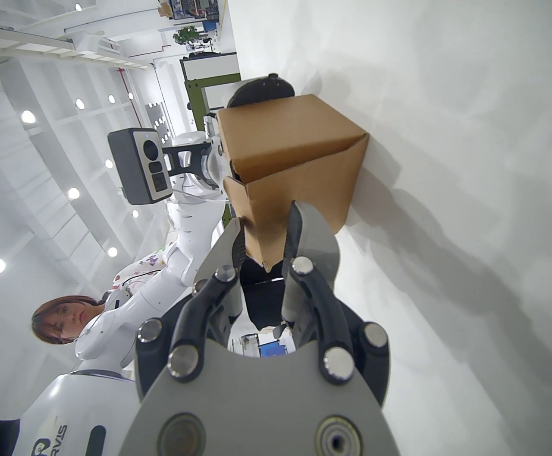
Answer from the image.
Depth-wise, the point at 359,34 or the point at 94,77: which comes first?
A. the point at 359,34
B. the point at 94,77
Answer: A.
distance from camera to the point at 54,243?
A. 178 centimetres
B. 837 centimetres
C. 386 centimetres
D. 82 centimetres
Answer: C.
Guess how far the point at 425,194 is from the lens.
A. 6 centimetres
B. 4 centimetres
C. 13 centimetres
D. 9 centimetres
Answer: D.
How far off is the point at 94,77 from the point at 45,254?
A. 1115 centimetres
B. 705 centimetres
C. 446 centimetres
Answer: C.
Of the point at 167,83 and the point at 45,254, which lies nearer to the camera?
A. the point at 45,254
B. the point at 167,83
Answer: A.
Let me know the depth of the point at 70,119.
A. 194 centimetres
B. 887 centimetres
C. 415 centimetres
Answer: C.
